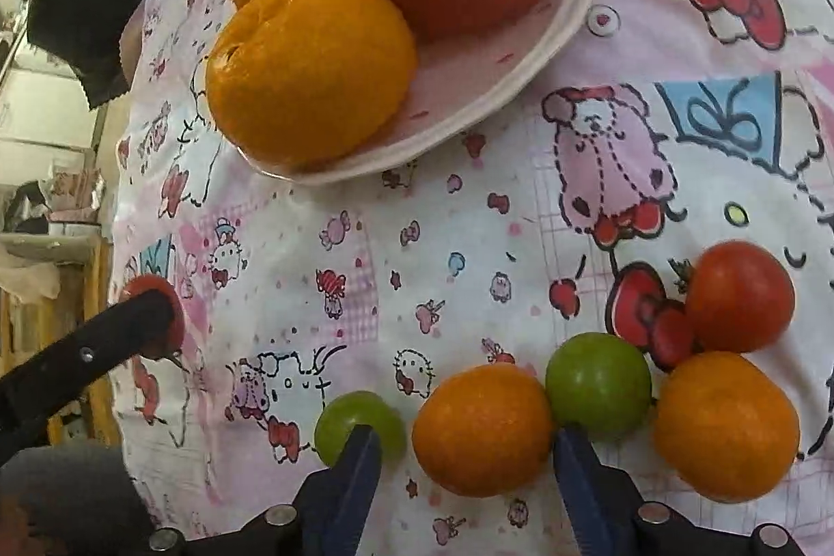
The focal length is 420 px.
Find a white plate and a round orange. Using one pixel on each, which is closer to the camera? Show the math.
White plate: at (466, 78), depth: about 15.2 cm
Round orange: at (481, 435), depth: about 11.3 cm
Compare the depths: 11.3 < 15.2
Closer: round orange
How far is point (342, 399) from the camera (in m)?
0.152
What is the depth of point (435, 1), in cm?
12.1
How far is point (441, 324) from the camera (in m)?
0.156
